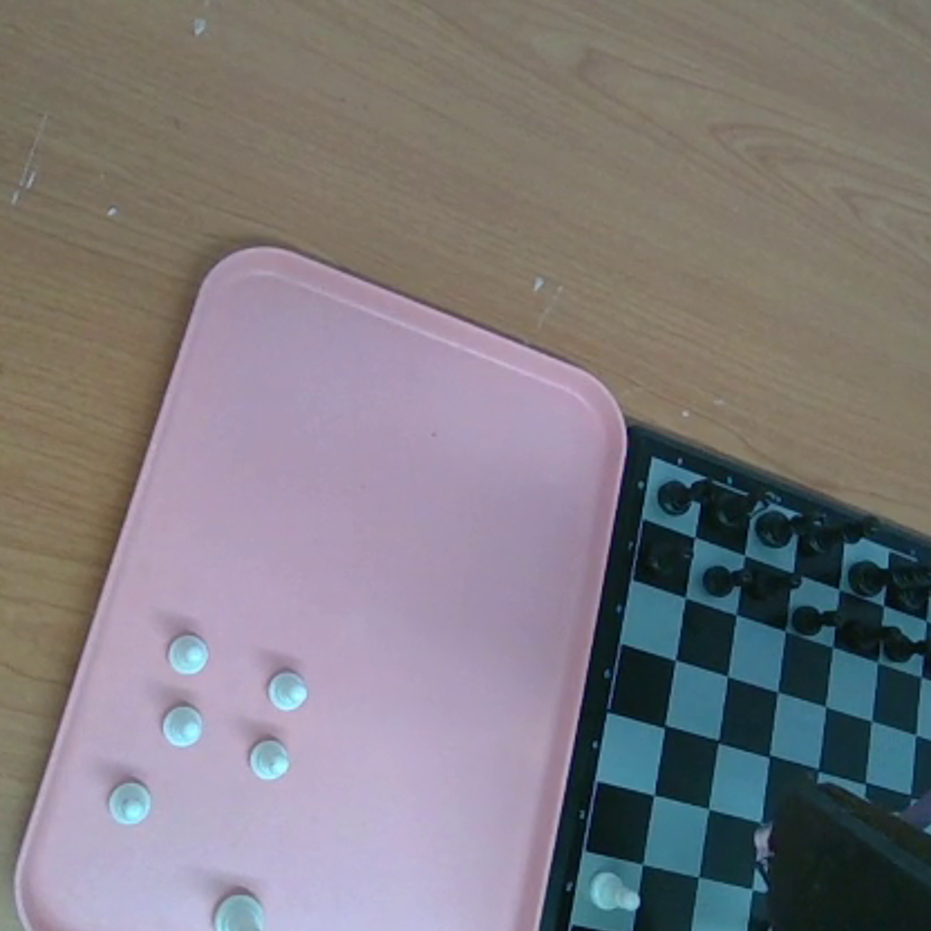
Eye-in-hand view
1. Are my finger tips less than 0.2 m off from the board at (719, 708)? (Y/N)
N
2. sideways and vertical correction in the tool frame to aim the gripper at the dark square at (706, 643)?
0.167 m to the right / 0.163 m down
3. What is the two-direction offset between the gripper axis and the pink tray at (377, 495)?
0.005 m to the right / 0.085 m down
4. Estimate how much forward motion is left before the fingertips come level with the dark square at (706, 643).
0.295 m
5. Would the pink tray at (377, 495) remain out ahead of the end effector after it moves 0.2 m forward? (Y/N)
Y
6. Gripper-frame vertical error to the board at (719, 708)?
0.190 m down
